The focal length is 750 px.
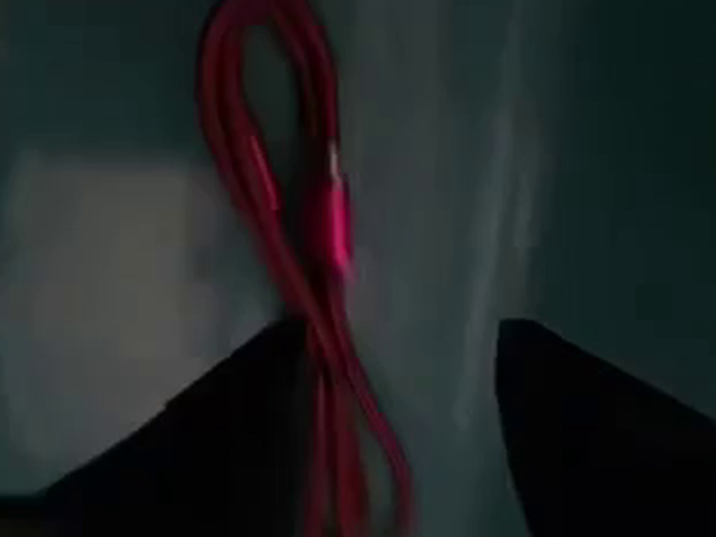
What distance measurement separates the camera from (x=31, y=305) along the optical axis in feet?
0.500

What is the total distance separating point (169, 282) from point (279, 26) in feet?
0.191

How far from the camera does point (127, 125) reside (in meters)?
0.138

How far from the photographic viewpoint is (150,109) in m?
0.137

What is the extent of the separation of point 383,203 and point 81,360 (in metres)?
0.073

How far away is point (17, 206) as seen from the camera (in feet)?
0.465

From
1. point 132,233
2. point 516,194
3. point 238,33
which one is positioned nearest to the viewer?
point 238,33

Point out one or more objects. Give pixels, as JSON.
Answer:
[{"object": "magenta USB-C cable", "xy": [288, 210]}]

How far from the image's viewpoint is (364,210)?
15.4 centimetres

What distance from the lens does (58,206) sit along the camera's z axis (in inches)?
5.63

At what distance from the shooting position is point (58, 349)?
6.22 inches

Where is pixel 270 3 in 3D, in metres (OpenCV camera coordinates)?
(-0.015, -0.046, 0.127)

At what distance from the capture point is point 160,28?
13.2 cm

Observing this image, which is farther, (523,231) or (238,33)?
(523,231)

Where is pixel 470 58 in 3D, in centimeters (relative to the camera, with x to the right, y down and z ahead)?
(2.3, -4.3, 15.2)

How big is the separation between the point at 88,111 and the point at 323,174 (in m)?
0.045

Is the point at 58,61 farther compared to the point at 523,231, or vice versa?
the point at 523,231

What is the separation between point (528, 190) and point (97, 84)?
96mm
